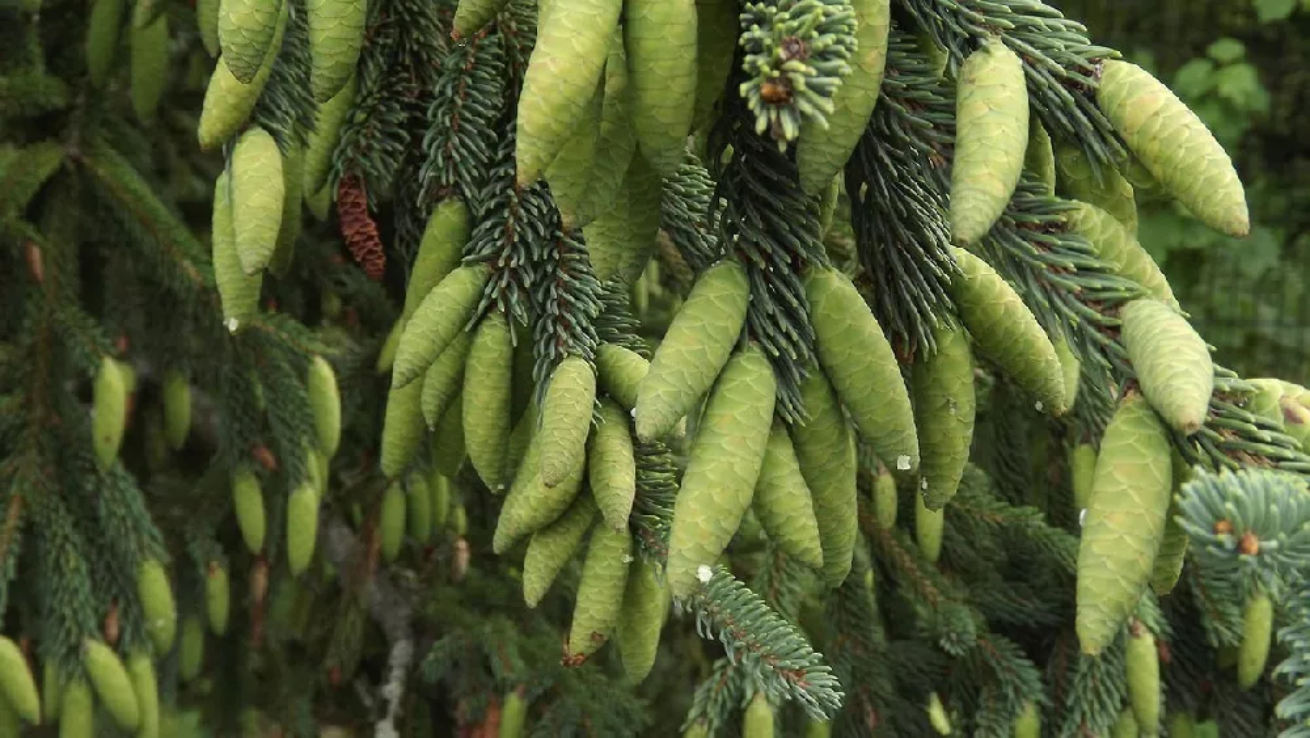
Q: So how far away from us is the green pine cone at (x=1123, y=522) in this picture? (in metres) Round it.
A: About 0.47 metres
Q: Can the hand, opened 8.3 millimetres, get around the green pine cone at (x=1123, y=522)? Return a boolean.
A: False
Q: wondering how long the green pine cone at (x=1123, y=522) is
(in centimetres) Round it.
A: About 6 centimetres
